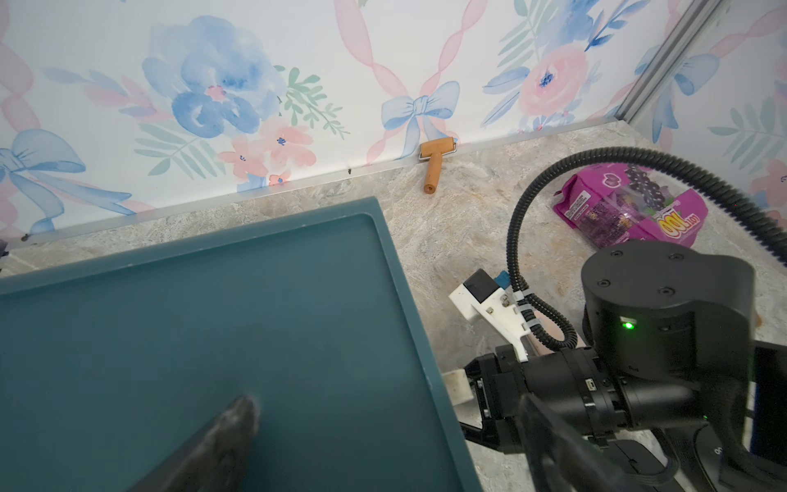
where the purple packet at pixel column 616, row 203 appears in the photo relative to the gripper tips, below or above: above
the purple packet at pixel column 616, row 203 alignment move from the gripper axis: right: 30.8 centimeters, then down: 2.7 centimeters
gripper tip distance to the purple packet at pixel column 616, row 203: 42.8 centimeters
